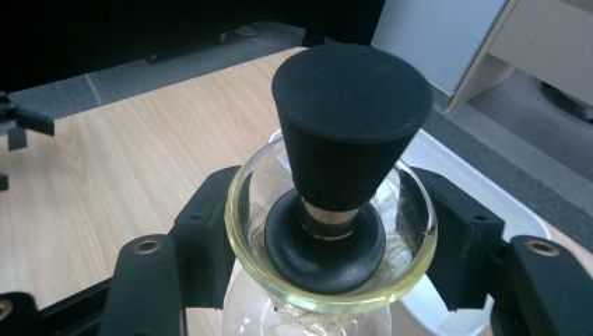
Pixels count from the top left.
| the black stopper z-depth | 1.5 inches |
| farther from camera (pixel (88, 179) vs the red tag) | no red tag visible |
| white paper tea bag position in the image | not in the image |
